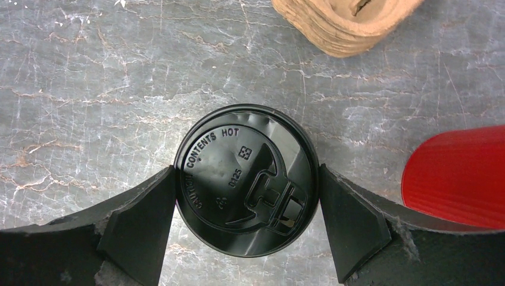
> Estimate the distance between the camera and the round black lid.
Approx. 14.3cm
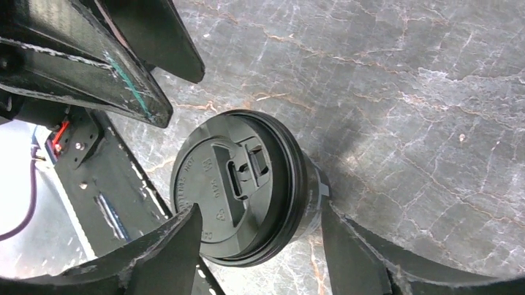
> Estimate the distance between the camera and the round black lid.
Approx. 17.5cm
